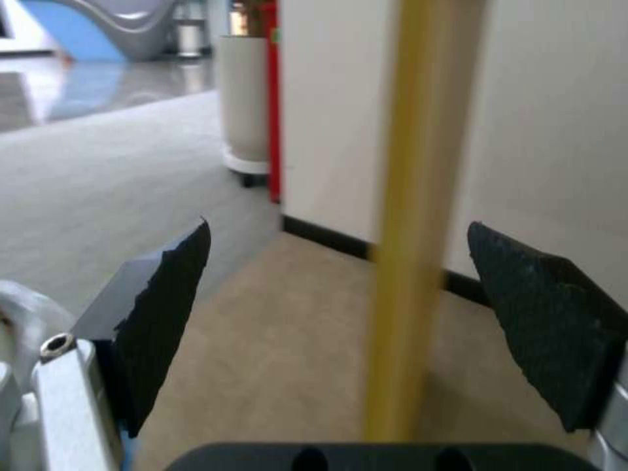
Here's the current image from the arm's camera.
**How far back from the lens is the spot at pixel (x=618, y=195)? Tell me briefly.**
Close to 66.7 centimetres.

**What's the distance to the spot at pixel (x=122, y=122) from the camera position? Answer in a sentence.**
The depth is 239.5 centimetres.

**Farther one, the spot at pixel (x=406, y=254) or the spot at pixel (x=545, y=276)? Answer in a sentence.**
That's the spot at pixel (x=406, y=254).

